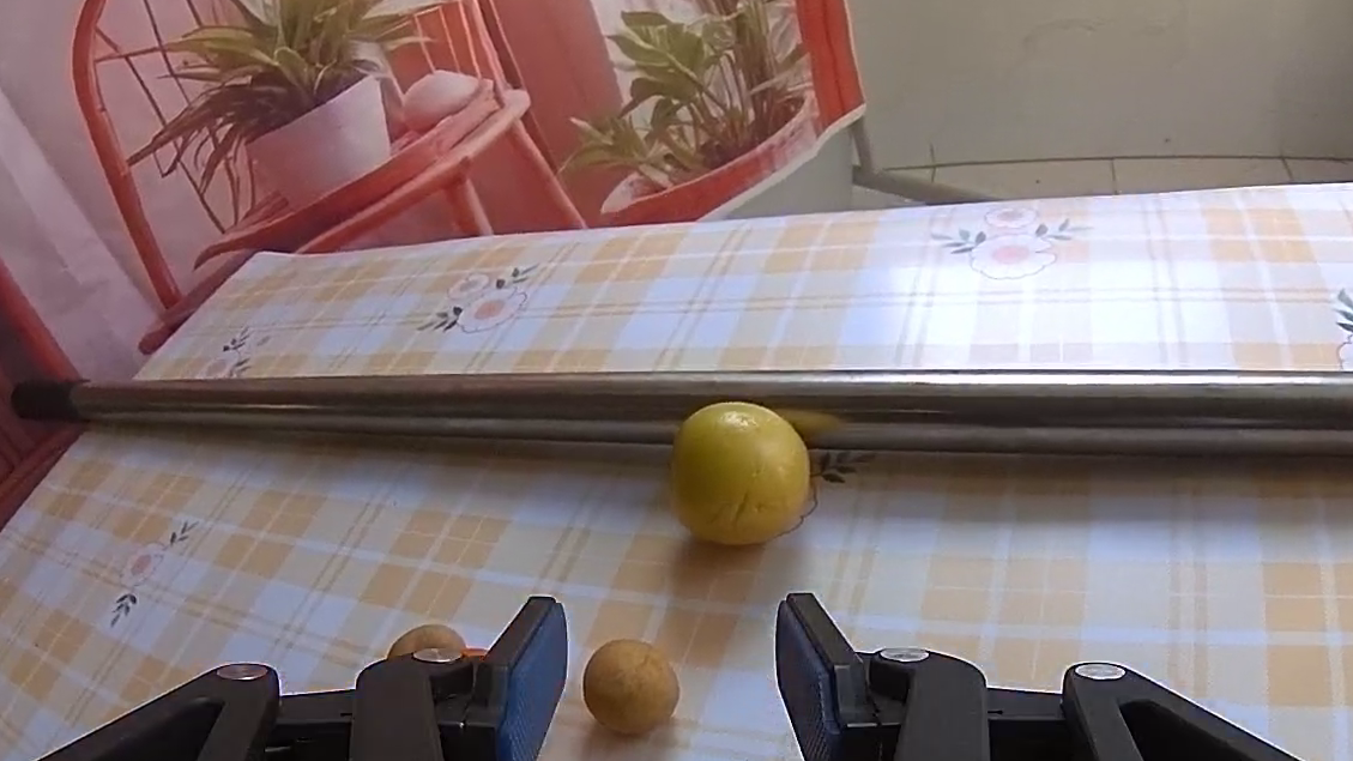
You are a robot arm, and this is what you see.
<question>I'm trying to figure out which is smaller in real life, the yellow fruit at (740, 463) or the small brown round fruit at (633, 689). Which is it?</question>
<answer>the small brown round fruit</answer>
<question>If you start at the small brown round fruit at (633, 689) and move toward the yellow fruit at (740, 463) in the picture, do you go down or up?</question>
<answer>up</answer>
